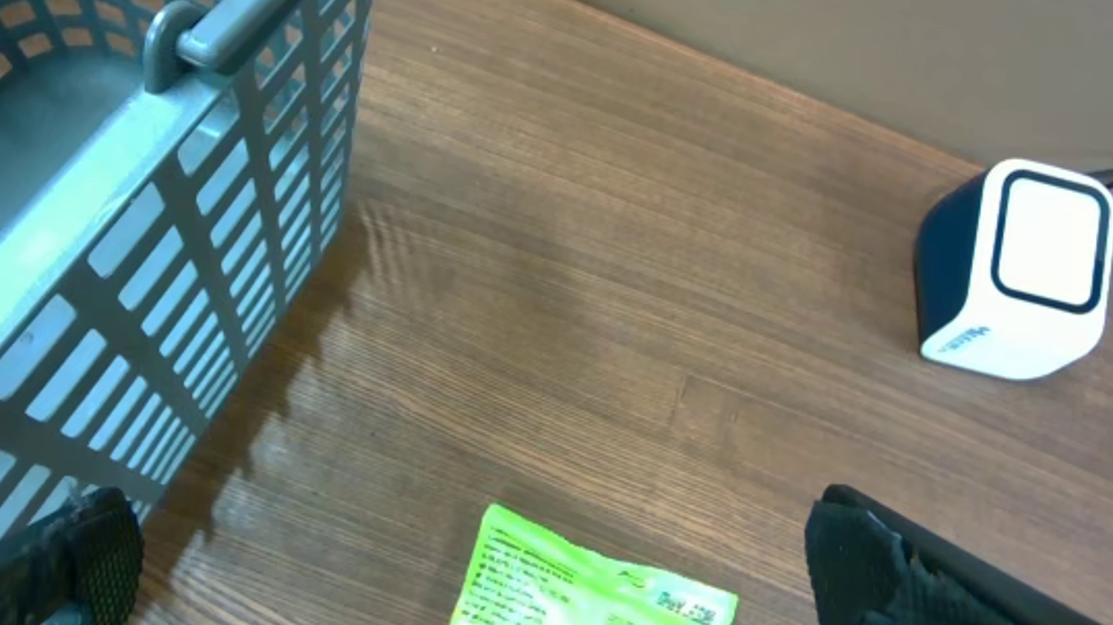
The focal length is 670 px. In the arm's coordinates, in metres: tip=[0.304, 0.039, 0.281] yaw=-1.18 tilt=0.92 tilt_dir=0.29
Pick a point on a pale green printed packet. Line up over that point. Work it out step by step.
Pale green printed packet: pixel (555, 603)
Going straight down, the gripper lands at: (403, 593)
Gap right in the image ≈ 0.076 m
Gap up in the image ≈ -0.004 m
Image right, in the arm's axes = (cos(yaw), sin(yaw)) = (cos(-1.18), sin(-1.18)) = (0.381, -0.925)
Image up, in the arm's axes = (-sin(yaw), cos(yaw)) = (0.925, 0.381)
Move = gap right × image right + gap up × image up = 0.076 × (0.381, -0.925) + (-0.004) × (0.925, 0.381) = (0.025, -0.072) m
Goal = tip + move = (0.304, 0.039) + (0.025, -0.072) = (0.329, -0.033) m
Length of the move = √(0.025² + (-0.072)²) = 0.076 m
Lined up before the move (within 0.02 m)? 0.076 ≥ 0.02, so no
